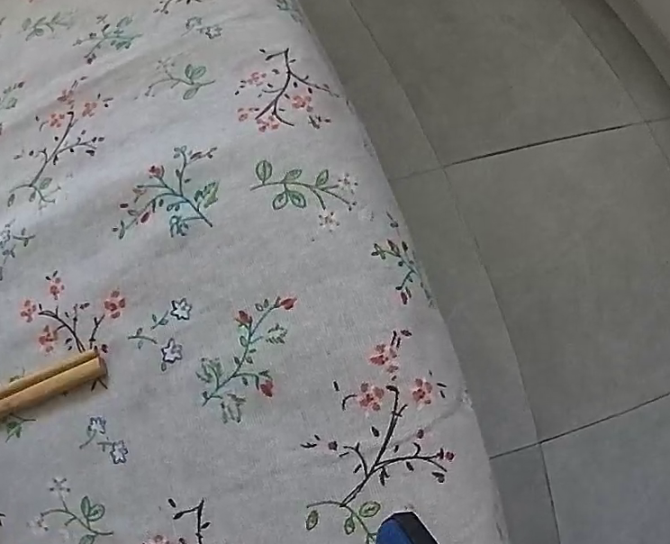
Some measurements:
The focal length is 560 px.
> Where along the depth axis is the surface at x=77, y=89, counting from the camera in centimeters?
27.2
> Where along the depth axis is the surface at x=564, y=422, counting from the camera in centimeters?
50.6
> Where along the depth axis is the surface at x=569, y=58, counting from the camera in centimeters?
65.2
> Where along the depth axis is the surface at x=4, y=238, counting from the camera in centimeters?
23.9
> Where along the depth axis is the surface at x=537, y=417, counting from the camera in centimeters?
51.0
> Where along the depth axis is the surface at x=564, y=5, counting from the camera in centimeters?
68.5
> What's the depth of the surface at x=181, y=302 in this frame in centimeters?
22.4
